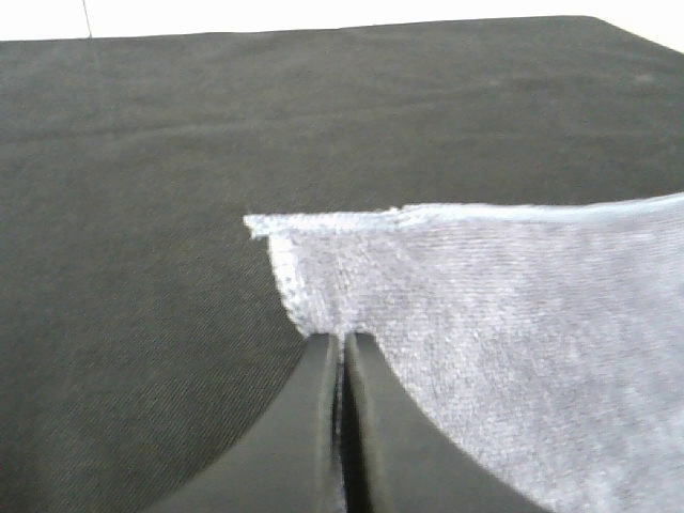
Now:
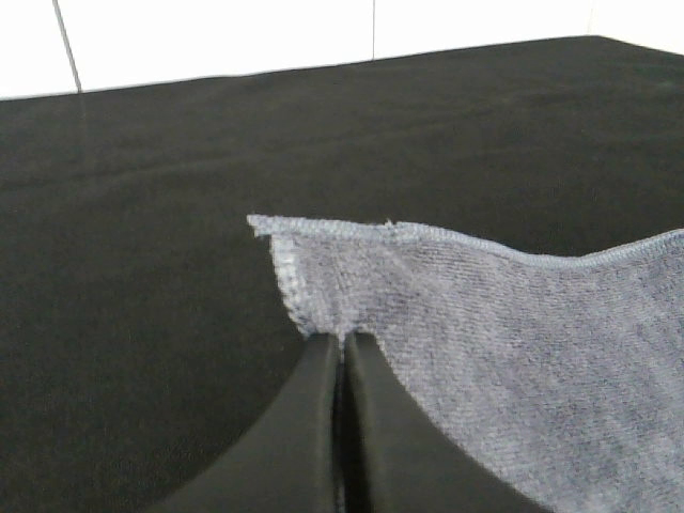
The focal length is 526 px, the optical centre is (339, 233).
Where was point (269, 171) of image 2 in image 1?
[272, 140]
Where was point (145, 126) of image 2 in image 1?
[156, 82]
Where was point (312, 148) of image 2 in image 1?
[312, 119]
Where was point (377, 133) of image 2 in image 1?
[373, 108]
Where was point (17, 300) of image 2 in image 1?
[53, 248]
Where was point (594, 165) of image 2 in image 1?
[563, 157]
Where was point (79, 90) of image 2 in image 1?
[91, 36]
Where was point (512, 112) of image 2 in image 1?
[499, 97]
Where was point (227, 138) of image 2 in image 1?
[233, 102]
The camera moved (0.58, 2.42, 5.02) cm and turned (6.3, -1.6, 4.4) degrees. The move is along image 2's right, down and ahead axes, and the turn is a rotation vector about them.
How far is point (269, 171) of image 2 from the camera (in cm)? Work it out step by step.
Match in image 1: (272, 140)
Lens distortion: small
Without the rotation = (272, 140) rotated by (-6.3, 1.6, -4.4) degrees = (283, 204)
Shift in y = 204 − 171 = 33 px
Pixels from centre = 204 − 233 = -29 px
Depth = (focal length × move down − pixels from centre × move ahead) / shift = (526 × 2.42 − (-29) × 5.02) / 33 = (1272.92 − (-145.58)) / 33 = 1418.5 / 33 = 43.0 cm
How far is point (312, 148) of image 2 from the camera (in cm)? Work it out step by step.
Match in image 1: (312, 119)
Lens distortion: small
Without the rotation = (312, 119) rotated by (-6.3, 1.6, -4.4) degrees = (321, 180)
Shift in y = 180 − 148 = 32 px
Pixels from centre = 180 − 233 = -53 px
Depth = (focal length × move down − pixels from centre × move ahead) / shift = (526 × 2.42 − (-53) × 5.02) / 32 = (1272.92 − (-266.06)) / 32 = 1538.98 / 32 = 48.1 cm
